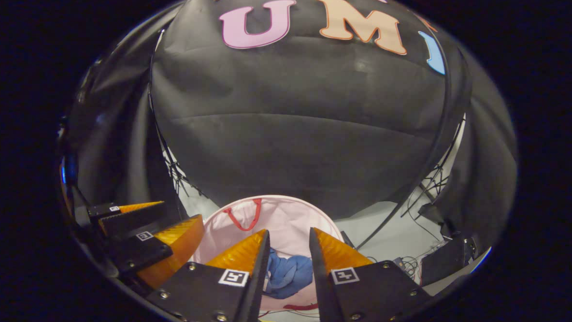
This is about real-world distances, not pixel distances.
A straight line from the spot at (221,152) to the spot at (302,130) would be 34 cm long.
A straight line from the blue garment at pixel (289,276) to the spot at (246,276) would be 43 cm long.
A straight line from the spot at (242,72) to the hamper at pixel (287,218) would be 57 cm long.
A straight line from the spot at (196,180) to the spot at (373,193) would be 94 cm long.
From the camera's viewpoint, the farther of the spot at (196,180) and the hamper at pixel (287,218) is the spot at (196,180).
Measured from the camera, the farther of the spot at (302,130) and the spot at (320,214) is the spot at (302,130).
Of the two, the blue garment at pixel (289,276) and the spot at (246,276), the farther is the blue garment at pixel (289,276).
